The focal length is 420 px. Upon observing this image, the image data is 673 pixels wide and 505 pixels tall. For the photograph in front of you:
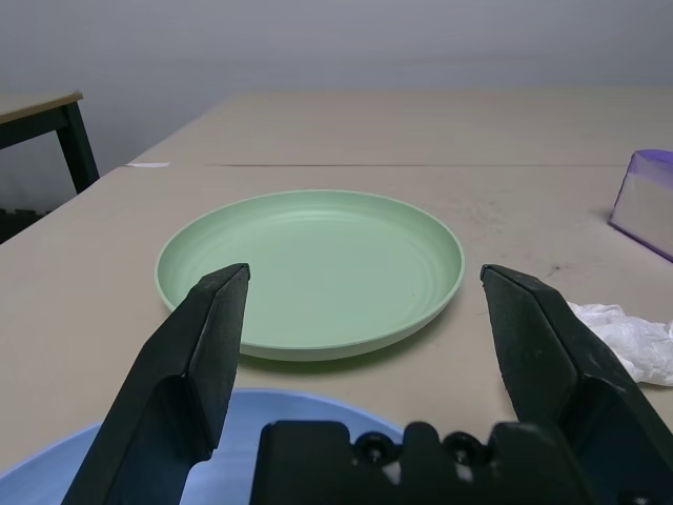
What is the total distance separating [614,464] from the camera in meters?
0.07

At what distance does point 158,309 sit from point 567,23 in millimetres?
1231

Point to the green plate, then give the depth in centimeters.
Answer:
(310, 264), 29.0 centimeters

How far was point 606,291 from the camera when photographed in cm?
26.3

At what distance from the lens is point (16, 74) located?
143.8cm

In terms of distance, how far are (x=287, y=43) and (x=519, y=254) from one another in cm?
113.2

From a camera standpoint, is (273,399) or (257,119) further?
(257,119)

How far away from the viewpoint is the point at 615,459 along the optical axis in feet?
0.24

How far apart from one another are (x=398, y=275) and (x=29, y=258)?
28.2 cm

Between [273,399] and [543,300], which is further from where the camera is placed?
[273,399]

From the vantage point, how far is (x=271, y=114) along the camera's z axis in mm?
813

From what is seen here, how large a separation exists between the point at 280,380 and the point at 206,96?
1351mm

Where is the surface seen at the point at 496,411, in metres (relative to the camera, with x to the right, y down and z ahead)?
(0.071, 0.073, 0.184)

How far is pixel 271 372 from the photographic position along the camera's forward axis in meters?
0.21

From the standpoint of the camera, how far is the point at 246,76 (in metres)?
1.30

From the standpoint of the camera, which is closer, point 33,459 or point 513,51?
point 33,459

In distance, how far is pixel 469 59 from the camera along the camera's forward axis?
1138 millimetres

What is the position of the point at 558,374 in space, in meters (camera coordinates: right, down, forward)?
(0.044, 0.025, 0.083)
